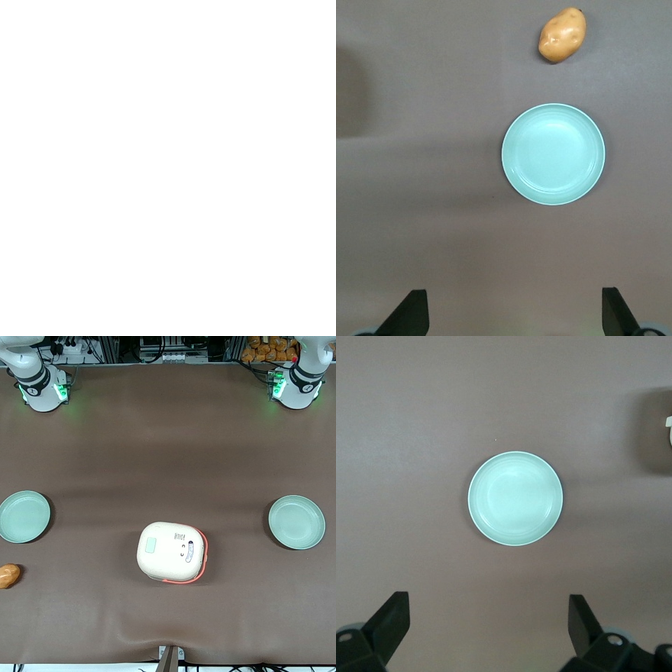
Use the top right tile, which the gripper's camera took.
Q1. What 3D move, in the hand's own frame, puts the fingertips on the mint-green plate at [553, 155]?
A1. 4.0 centimetres to the right, 5.4 centimetres up and 43.8 centimetres forward in the hand's frame.

